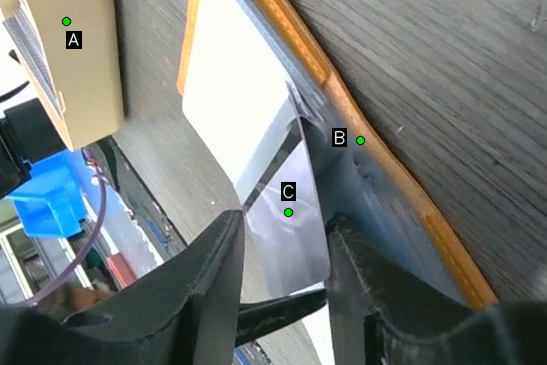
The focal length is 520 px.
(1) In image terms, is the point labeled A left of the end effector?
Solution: Yes
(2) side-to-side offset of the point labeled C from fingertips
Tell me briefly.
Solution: About 0.2 cm right.
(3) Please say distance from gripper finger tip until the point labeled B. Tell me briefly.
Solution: Close to 3.4 cm.
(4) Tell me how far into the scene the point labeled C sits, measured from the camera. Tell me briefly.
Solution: The depth is 16.2 cm.
